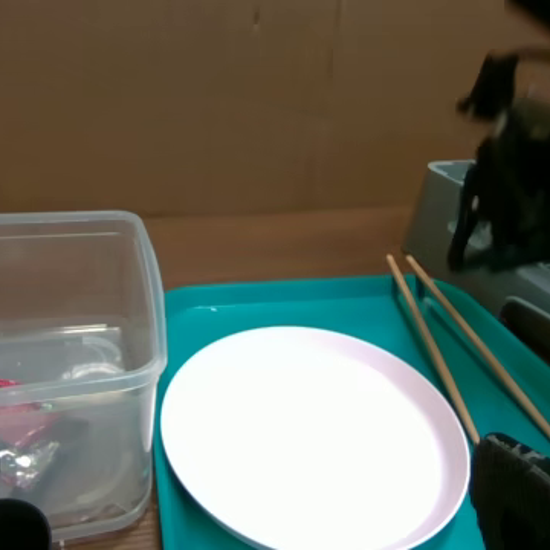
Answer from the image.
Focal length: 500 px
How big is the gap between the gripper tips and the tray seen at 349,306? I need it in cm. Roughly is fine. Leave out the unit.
38
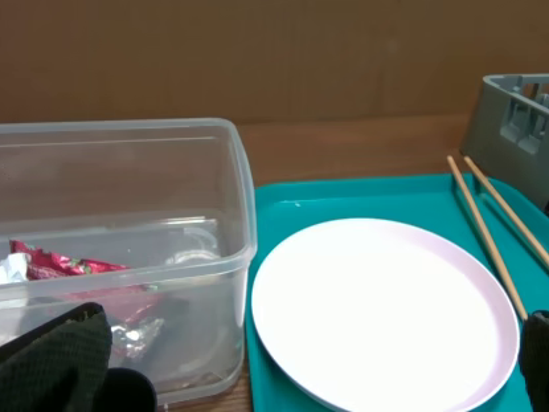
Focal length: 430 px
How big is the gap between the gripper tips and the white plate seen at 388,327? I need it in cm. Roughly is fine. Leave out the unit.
23
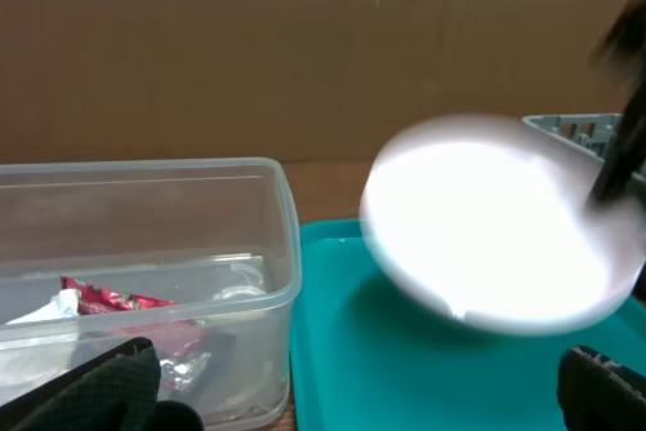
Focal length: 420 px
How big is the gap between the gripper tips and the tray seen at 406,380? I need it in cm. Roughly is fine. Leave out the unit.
22
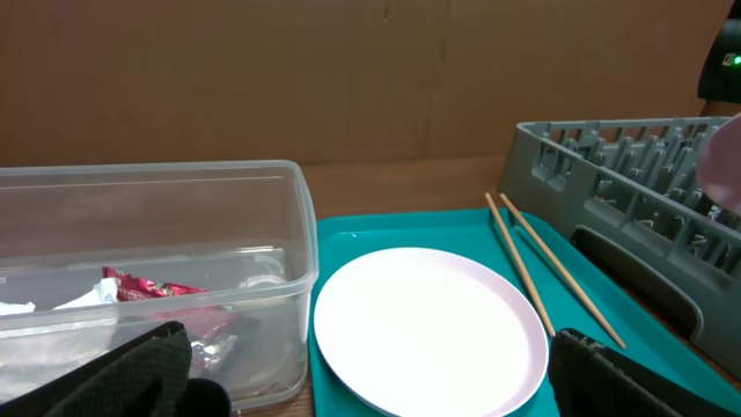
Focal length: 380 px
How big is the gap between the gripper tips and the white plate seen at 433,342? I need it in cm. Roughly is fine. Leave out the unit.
23
